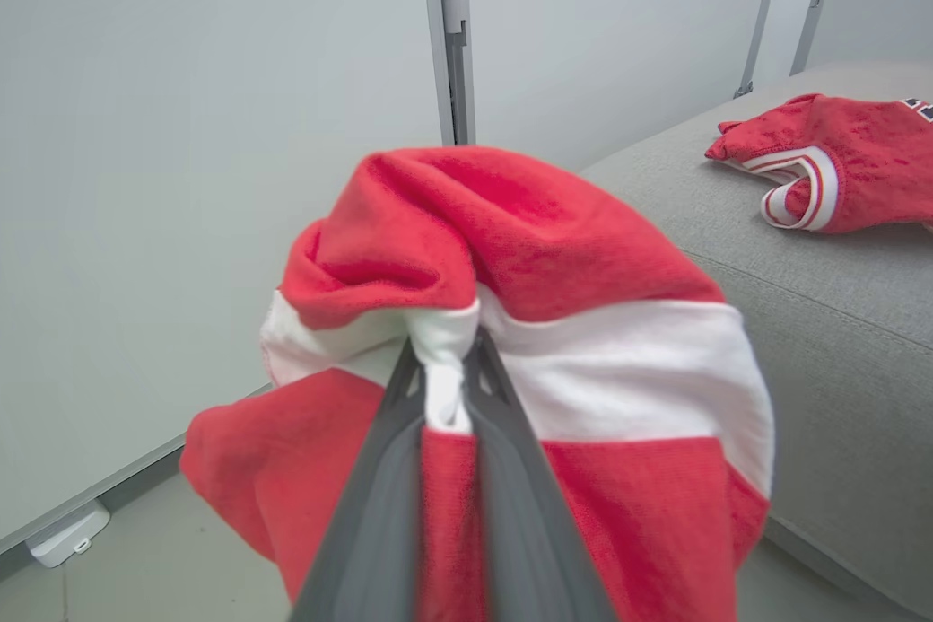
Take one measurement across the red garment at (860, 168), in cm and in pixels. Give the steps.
True size ≈ 9.8 cm
Edges: (855, 229), (867, 101)
Apparent size = √((867 − 855)² + (229 − 101)²) = 129 px
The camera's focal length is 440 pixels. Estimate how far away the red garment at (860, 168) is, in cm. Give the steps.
Depth = focal length × true size ÷ apparent size = 440 × 9.8 ÷ 129 = 33.4 cm
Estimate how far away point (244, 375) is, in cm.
65.4
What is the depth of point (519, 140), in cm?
82.0
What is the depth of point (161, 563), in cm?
56.1
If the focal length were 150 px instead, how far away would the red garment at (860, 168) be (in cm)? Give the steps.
Depth = focal length × true size ÷ apparent size = 150 × 9.8 ÷ 129 = 11.4 cm
